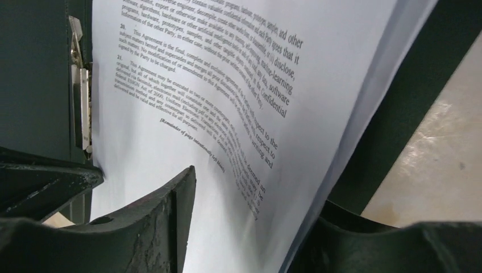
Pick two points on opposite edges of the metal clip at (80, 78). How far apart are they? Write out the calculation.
Actual size ≈ 11.4 cm
Edges: (79, 20), (83, 151)
Size in the image = √((83 - 79)² + (151 - 20)²) = 131 px
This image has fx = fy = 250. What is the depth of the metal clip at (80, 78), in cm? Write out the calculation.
Distance from the camera = focal length × actual size / size in the image = 250 × 11.4 / 131 = 21.8 cm
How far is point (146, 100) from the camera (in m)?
0.183
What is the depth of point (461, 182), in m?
0.112
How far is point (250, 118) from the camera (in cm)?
14.1
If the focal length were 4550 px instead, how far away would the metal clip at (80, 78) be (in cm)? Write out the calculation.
Distance from the camera = focal length × actual size / size in the image = 4550 × 11.4 / 131 = 396.0 cm
